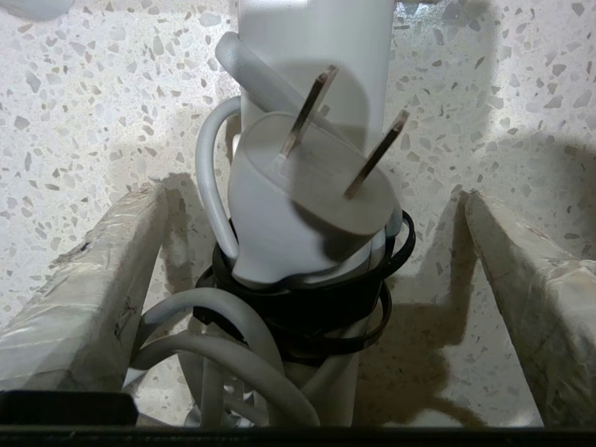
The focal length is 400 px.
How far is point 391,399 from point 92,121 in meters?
0.167

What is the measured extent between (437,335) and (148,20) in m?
0.163

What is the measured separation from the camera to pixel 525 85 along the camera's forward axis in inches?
5.58

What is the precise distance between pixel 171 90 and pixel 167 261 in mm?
67

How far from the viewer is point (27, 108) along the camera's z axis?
0.487ft

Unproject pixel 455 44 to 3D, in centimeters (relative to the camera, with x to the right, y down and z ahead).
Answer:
(5.4, -6.1, 13.9)

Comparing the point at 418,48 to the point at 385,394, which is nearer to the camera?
the point at 418,48

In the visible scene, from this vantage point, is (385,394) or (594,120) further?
(385,394)

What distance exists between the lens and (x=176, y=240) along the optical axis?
0.524 ft

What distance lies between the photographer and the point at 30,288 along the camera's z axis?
6.65 inches

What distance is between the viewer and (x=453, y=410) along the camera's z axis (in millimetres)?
175

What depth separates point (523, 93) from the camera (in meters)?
0.143

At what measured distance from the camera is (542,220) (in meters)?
0.154

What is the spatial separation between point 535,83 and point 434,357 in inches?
4.39

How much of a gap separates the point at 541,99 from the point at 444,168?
0.040 meters

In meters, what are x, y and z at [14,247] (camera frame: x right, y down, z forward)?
(-0.119, 0.010, 0.164)

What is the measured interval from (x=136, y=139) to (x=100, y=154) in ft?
0.052

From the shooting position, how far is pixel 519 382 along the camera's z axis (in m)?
0.171

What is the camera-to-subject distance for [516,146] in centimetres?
14.7

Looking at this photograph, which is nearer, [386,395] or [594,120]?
[594,120]

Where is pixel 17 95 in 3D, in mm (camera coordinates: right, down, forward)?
(-106, -48, 147)
